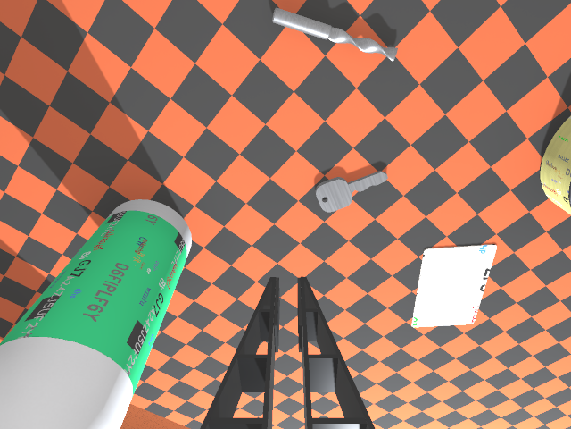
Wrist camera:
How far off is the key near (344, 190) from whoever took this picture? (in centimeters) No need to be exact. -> It's about 22cm away.
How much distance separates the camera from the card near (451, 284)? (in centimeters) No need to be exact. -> 27cm.
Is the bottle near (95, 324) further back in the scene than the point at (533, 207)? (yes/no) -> no
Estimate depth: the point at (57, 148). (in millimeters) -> Roughly 211mm.
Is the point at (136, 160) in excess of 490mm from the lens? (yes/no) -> no
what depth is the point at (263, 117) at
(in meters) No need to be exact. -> Roughly 0.20m from the viewpoint.
